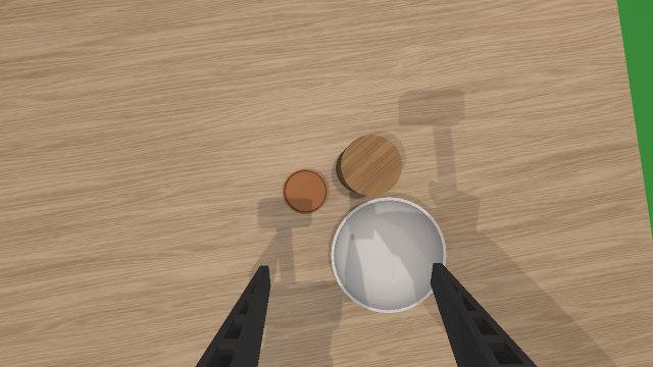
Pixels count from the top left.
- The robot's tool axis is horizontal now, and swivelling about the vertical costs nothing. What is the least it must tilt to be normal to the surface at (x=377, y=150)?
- 90 deg
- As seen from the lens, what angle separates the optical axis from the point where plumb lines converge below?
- 2 deg
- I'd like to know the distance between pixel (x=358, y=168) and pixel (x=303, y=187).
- 10 centimetres
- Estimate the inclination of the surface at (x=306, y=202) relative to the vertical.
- 90 deg
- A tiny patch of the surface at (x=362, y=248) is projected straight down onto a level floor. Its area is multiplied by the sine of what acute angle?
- 90 deg
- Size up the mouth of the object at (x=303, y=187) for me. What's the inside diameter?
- 5 centimetres
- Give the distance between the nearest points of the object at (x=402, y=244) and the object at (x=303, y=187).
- 3 centimetres
